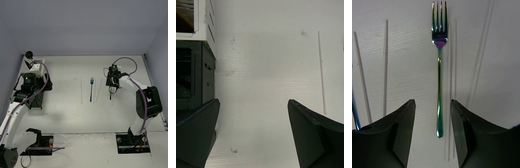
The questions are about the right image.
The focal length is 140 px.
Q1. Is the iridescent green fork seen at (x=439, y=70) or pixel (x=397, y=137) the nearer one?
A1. pixel (x=397, y=137)

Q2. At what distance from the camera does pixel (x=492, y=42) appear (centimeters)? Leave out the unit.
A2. 20.4

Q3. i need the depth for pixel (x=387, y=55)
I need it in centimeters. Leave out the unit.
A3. 21.6

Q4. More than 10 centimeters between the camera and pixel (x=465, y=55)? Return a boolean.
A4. true

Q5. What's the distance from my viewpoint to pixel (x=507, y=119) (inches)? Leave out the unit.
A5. 8.9

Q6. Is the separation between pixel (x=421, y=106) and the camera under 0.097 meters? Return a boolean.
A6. false

